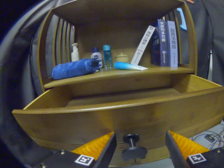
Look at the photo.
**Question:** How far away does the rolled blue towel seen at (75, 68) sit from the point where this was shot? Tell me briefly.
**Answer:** About 34.2 centimeters.

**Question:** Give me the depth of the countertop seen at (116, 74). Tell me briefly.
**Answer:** Around 28.9 centimeters.

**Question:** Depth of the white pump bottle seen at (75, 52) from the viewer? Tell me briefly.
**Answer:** Roughly 51.5 centimeters from the viewpoint.

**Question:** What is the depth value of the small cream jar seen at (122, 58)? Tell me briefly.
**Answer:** About 51.0 centimeters from the camera.

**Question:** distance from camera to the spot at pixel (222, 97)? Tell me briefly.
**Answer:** The spot at pixel (222, 97) sits about 12.4 centimeters away.

